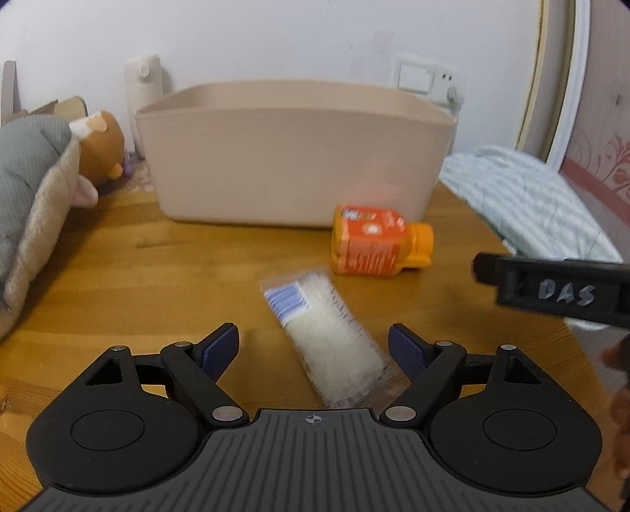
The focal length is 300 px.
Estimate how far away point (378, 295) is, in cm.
22.3
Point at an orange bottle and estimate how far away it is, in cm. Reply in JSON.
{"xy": [374, 240], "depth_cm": 21.1}
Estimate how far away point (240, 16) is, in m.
0.357
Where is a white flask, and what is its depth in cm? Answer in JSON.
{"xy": [144, 94], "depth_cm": 35.6}
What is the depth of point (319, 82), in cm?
34.9
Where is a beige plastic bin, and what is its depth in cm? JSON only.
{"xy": [295, 157], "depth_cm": 21.9}
